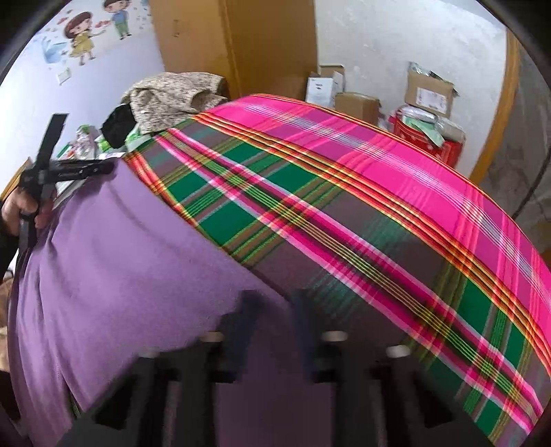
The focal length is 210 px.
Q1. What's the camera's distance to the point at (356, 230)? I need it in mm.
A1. About 155 mm from the camera.

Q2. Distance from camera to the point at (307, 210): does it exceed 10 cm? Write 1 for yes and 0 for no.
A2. 1

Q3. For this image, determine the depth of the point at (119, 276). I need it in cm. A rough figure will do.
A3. Maybe 15 cm.

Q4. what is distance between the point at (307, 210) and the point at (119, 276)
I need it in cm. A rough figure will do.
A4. Somewhere around 17 cm.

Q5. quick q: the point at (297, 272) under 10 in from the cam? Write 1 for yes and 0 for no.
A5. 1

